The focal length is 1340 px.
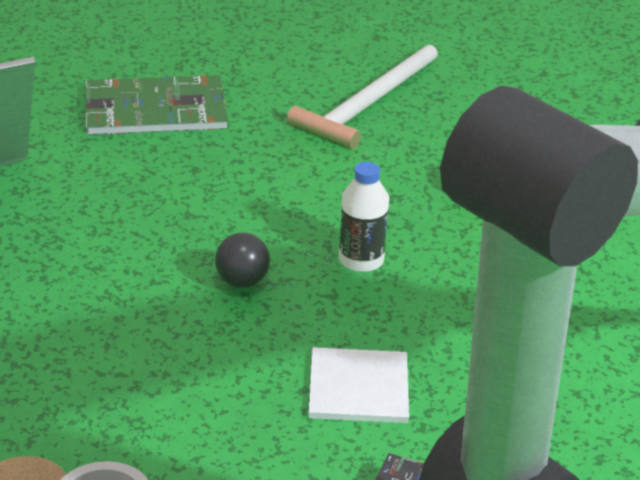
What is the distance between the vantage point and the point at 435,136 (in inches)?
76.07

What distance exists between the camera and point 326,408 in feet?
4.752

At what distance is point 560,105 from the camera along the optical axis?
201.9 centimetres

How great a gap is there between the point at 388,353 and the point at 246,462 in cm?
22.9

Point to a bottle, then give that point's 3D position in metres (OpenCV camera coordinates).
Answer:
[363,220], at (0.052, -0.024, 1.619)

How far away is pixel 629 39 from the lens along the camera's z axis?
2204 millimetres

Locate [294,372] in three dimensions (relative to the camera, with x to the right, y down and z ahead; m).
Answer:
(-0.029, 0.149, 1.507)

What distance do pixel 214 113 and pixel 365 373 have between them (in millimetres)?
585

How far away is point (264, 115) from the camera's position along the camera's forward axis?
1962mm

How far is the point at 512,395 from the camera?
1069mm

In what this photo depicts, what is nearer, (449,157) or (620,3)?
(449,157)

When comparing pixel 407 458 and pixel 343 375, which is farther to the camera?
pixel 343 375

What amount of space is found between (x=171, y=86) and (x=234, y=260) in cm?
49.5

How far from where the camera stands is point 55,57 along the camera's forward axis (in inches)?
81.89

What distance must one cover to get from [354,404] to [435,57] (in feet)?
2.667

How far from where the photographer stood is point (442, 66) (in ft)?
6.904

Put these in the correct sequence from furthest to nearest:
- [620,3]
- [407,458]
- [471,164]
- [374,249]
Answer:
1. [620,3]
2. [374,249]
3. [407,458]
4. [471,164]

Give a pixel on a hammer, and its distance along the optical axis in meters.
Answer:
(358, 102), 1.958 meters

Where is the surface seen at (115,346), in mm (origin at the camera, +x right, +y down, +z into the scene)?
(-233, 121, 1531)
